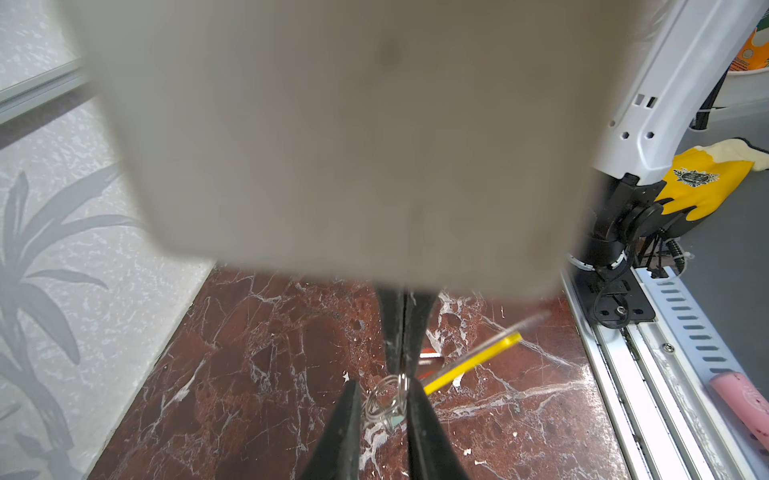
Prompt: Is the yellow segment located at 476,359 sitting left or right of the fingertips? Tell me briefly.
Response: For the yellow segment located at 476,359, it's right.

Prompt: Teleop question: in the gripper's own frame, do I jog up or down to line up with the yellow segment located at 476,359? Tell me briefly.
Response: It's down.

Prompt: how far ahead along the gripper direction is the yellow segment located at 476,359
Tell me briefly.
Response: Looks like 18.0 cm.

